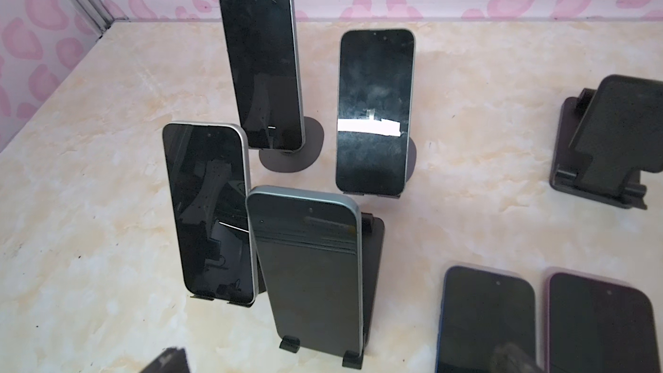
Q1. If a card slides sideways across the lens and the flat phones is still visible after the white-edged phone seen at (205, 214) is hidden, which side did the card come from, left or right?
A: left
B: right
A1. A

Q2. Would the flat phones be in the half of this photo touching the neighbouring image if the neighbour went on the right?
A: yes
B: no
A2. A

Q3. To approach the teal-edged phone seen at (308, 273) from the side away from the white-edged phone seen at (205, 214), do I come in from the left or right, in the camera view?
A: right
B: left
A3. A

